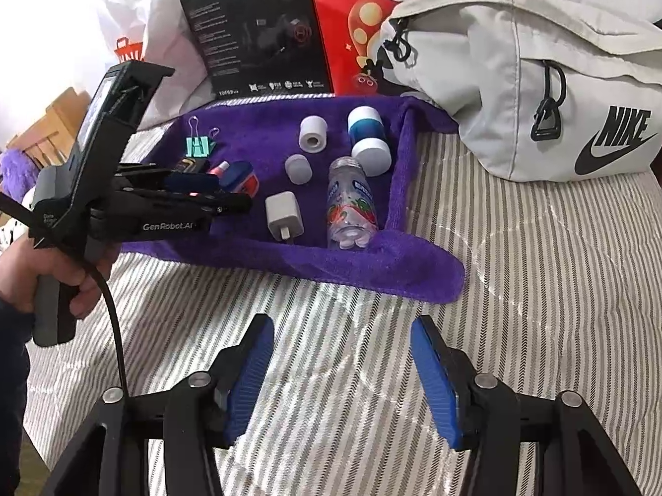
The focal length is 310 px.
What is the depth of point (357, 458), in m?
0.154
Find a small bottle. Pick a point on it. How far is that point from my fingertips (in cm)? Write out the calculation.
Where the fingertips would meet: at (345, 326), depth: about 12.9 cm
Small bottle: at (351, 219), depth: about 21.0 cm
Ahead = object depth - fingertip depth = 21.0 - 12.9 = 8.1 cm
Right of the fingertips: about 0.5 cm
Down from the fingertips: about -5.2 cm
Straight-line distance = sqrt(ahead^2 + right^2 + down^2) = sqrt(8.1^2 + 0.5^2 + (-5.2)^2) = 9.6 cm
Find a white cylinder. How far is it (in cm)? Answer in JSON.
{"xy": [312, 125], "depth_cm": 30.2}
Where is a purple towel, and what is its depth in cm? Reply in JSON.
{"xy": [404, 264], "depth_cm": 19.0}
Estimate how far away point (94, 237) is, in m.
0.135
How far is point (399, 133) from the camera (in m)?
0.295
